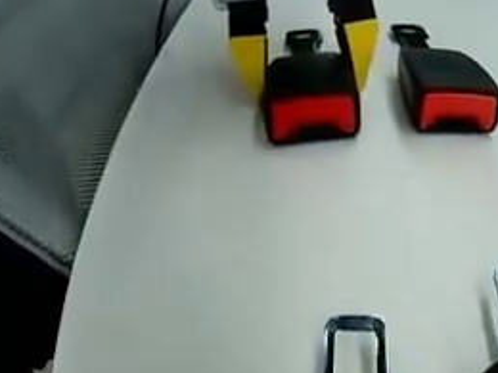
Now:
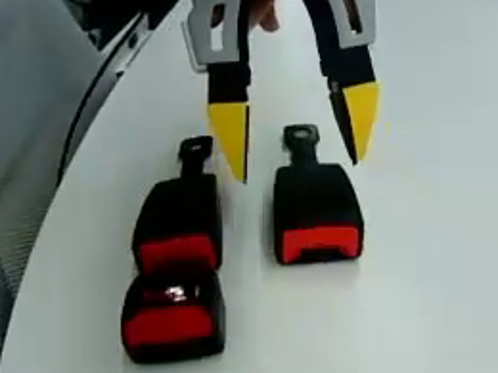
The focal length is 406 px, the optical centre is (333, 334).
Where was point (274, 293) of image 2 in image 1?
[413, 169]
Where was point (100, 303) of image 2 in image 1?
[209, 178]
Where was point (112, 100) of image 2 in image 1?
[187, 15]
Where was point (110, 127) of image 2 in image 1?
[191, 35]
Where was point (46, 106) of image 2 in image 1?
[118, 19]
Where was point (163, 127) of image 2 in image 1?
hidden
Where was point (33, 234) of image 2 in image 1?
[112, 132]
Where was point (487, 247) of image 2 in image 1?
out of view
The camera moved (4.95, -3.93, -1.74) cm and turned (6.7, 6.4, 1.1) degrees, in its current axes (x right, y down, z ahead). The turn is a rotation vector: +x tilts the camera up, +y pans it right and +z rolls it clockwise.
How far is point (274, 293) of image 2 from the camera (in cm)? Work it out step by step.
In image 1: (413, 169)
Lens distortion: too large to triangulate
Estimated depth ≈ 22.3 cm
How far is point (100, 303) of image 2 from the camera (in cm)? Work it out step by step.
In image 1: (209, 178)
Lens distortion: too large to triangulate
Estimated depth ≈ 21.2 cm
